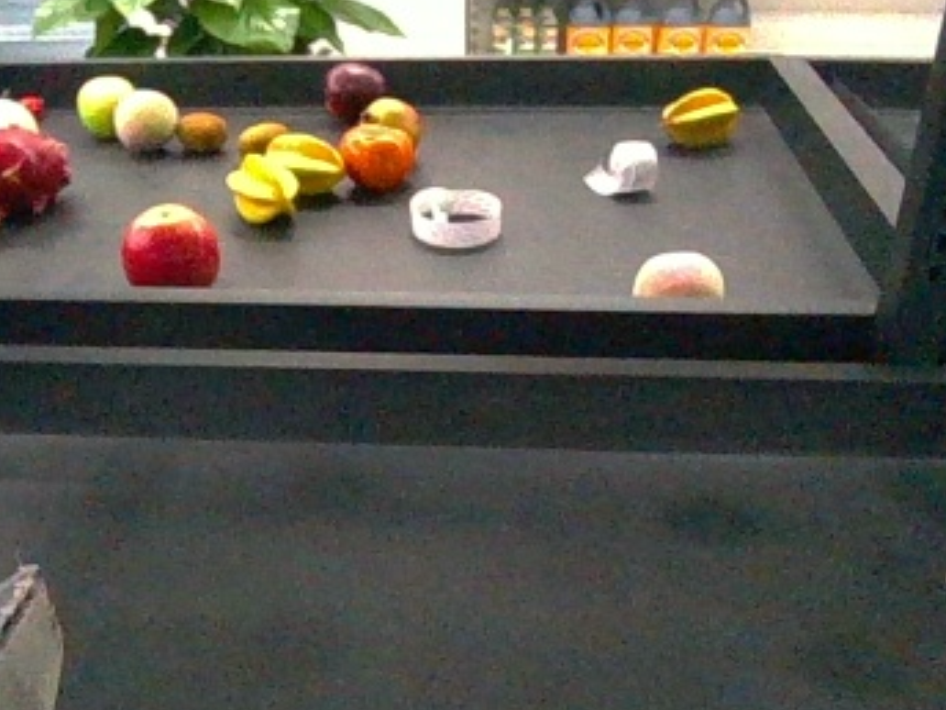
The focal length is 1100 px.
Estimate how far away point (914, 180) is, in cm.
79.3
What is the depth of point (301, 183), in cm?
126.9
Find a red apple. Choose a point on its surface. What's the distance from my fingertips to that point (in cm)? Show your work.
Where the fingertips would meet: pixel (480, 595), depth ≈ 10.0 cm
Red apple: pixel (169, 246), depth ≈ 104.8 cm
Ahead = object depth − fingertip depth = 104.8 − 10.0 = 94.8 cm
Right of the fingertips ≈ -22.4 cm
Down from the fingertips ≈ -12.1 cm
Total distance = √(ahead² + right² + down²) = √(94.8² + (-22.4)² + (-12.1)²) = 98.2 cm
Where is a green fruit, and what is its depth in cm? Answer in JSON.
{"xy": [97, 103], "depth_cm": 145.0}
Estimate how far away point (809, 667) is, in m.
0.662
